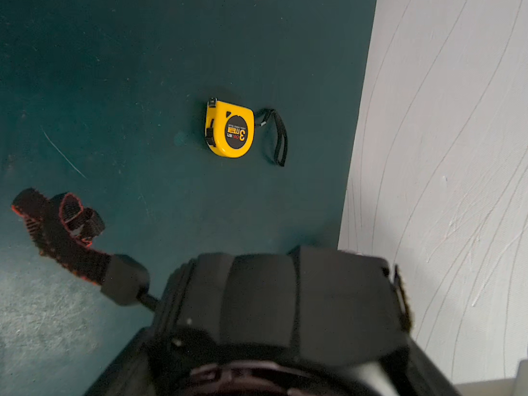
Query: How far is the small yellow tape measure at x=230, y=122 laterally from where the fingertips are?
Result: For the small yellow tape measure at x=230, y=122: 4 cm to the left.
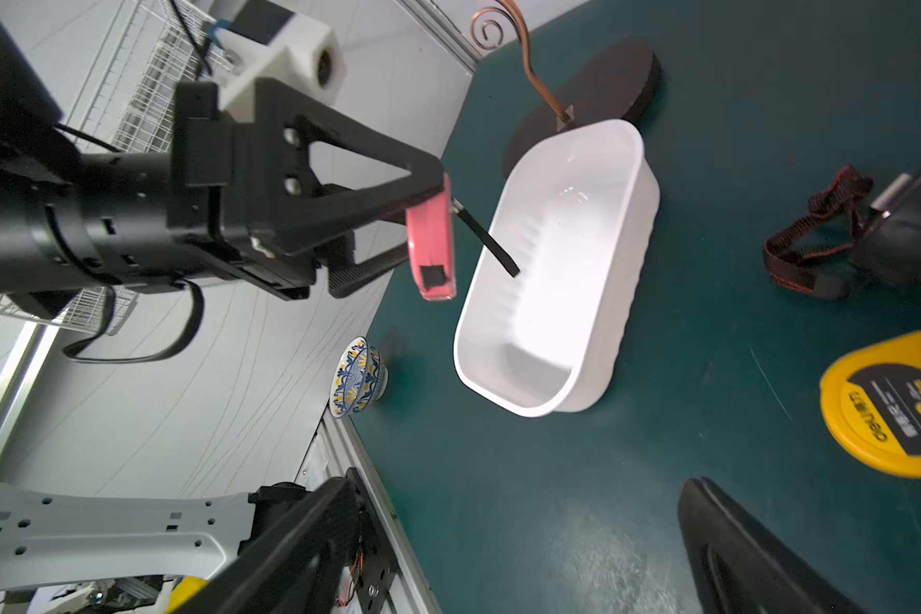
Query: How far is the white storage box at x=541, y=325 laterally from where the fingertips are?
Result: For the white storage box at x=541, y=325: 4 cm to the right.
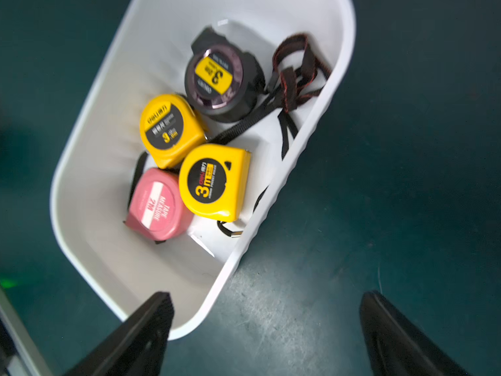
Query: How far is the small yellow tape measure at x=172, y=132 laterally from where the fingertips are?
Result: For the small yellow tape measure at x=172, y=132: 8 cm to the left.
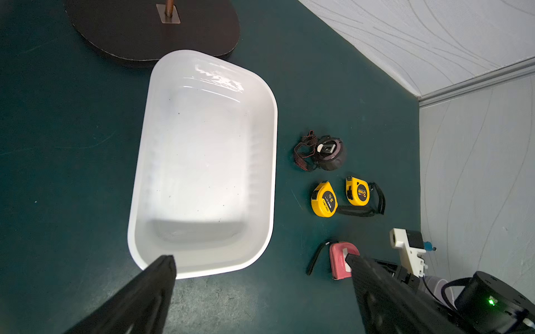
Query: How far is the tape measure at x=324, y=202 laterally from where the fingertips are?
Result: For the tape measure at x=324, y=202: 11 cm to the right.
